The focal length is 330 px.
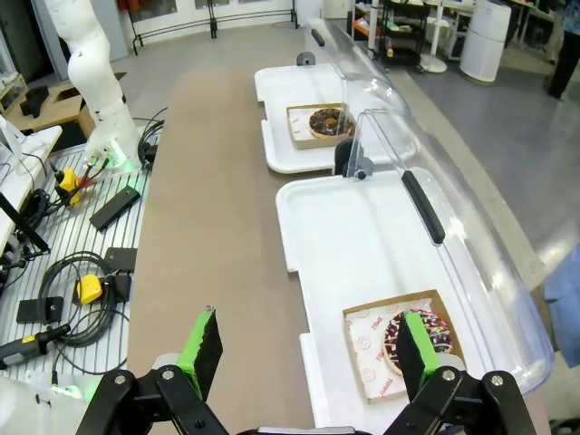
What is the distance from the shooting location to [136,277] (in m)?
0.502

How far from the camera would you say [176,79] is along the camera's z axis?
106.91 inches

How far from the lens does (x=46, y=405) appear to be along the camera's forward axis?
34.9cm

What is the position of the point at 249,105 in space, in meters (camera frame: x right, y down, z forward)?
(-0.104, -0.308, 0.800)

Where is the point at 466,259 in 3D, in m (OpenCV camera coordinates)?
(0.170, 0.033, 0.286)

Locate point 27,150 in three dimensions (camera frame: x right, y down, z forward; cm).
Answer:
(-94.5, -26.9, 88.9)

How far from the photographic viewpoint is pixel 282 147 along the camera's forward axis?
67.4 cm

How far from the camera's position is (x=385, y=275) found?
1.584 ft

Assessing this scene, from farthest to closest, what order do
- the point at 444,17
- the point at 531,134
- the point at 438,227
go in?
the point at 444,17 → the point at 531,134 → the point at 438,227

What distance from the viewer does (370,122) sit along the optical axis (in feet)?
1.426

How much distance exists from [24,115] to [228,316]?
2.986 metres

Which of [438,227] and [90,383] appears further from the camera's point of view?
[90,383]

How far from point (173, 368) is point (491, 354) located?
0.864ft

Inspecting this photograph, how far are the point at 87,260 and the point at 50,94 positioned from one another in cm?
268.5

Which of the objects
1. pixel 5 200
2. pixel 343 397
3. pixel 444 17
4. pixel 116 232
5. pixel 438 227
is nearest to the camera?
pixel 438 227

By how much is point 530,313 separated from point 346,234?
317mm

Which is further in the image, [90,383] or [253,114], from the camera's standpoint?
[253,114]

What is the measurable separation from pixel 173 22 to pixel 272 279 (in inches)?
163.41

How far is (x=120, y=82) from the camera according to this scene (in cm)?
284.3

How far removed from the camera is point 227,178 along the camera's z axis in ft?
2.082

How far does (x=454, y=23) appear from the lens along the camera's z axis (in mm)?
2607

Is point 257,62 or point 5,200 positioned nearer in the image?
point 5,200

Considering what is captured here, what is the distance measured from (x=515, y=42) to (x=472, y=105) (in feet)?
9.713
